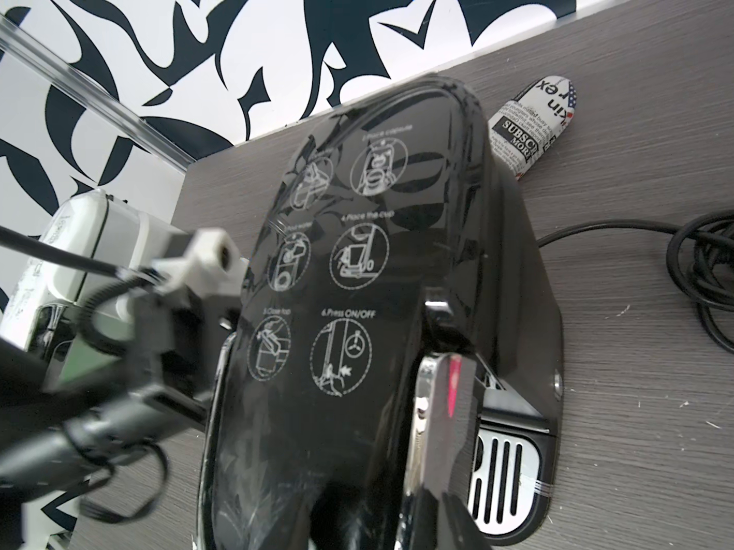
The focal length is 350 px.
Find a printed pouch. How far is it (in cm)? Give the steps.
Pixel: (538, 122)
Edges: (513, 99), (555, 139)
Span in the image = √((555 − 513)² + (139 − 99)²) = 58 px
Actual span ≈ 5.5 cm
Depth = focal length × actual span / span in the image = 350 × 5.5 / 58 = 33.2 cm
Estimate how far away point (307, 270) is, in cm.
12.9
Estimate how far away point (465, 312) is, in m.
0.097
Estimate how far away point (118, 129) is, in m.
0.693
